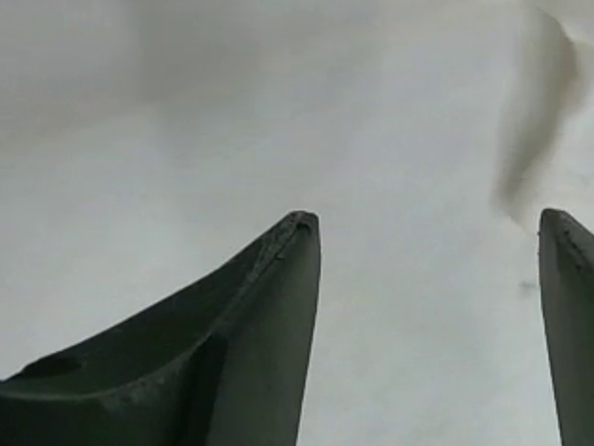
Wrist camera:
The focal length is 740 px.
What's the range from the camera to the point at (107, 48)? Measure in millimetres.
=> I'd estimate 173 millimetres.
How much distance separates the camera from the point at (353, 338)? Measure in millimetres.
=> Looks like 239 millimetres.
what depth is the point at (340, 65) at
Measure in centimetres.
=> Roughly 19.9 centimetres.
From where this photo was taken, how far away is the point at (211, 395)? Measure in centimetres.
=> 8.4 centimetres.
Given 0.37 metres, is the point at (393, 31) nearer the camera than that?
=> Yes.
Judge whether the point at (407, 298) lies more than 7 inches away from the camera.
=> Yes.
